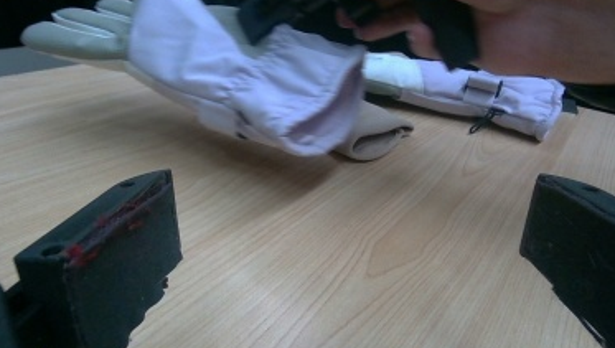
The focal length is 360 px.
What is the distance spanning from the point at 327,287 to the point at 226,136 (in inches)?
6.86

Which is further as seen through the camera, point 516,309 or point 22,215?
point 22,215

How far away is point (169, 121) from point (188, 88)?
0.360 ft

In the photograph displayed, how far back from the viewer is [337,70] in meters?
0.211

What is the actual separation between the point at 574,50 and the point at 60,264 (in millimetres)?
202

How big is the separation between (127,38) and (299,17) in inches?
4.77

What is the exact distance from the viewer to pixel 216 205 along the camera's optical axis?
217 millimetres

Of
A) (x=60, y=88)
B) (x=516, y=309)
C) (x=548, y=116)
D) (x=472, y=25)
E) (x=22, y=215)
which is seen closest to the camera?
(x=516, y=309)

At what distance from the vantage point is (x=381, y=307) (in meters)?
0.157

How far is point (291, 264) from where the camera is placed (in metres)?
0.177

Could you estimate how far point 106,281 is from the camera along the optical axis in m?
0.067

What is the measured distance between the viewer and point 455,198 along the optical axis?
0.231 meters

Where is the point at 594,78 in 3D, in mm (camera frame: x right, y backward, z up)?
(134, -162, 45)

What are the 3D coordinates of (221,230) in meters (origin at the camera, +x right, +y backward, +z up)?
(-0.047, -0.197, -0.031)

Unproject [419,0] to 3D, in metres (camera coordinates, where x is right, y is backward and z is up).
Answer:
(0.058, -0.181, 0.089)

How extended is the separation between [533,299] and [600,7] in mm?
129

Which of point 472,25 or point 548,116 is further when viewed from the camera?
point 548,116

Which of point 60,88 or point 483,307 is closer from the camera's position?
point 483,307

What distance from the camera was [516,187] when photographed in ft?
0.804

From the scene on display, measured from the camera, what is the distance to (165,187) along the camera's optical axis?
0.086 meters

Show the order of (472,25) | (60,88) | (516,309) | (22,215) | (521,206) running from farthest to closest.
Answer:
(60,88), (521,206), (22,215), (472,25), (516,309)

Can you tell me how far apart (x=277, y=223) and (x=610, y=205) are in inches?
6.20

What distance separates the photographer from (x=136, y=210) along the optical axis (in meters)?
0.075
